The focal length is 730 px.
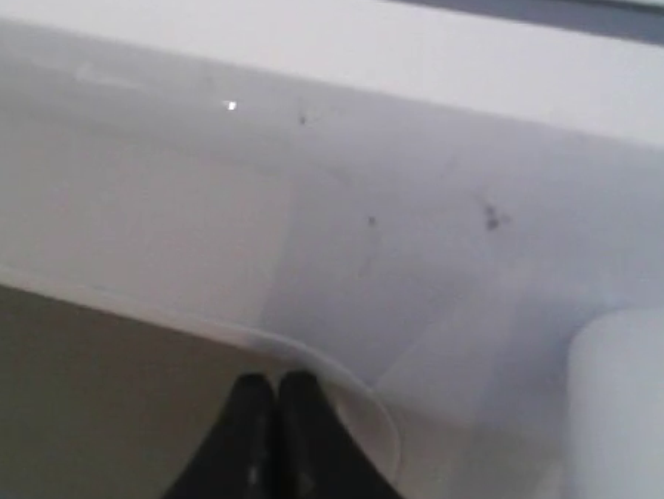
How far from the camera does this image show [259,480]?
0.085 metres

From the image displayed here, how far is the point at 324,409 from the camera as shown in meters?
0.102

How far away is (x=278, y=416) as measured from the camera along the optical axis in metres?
0.101

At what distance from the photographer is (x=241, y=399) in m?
0.104

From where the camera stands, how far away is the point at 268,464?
9.2 centimetres

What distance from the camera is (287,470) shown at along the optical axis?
94mm

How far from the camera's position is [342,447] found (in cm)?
9.2

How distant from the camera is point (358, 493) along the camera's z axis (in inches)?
3.22

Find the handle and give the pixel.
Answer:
[658, 436]
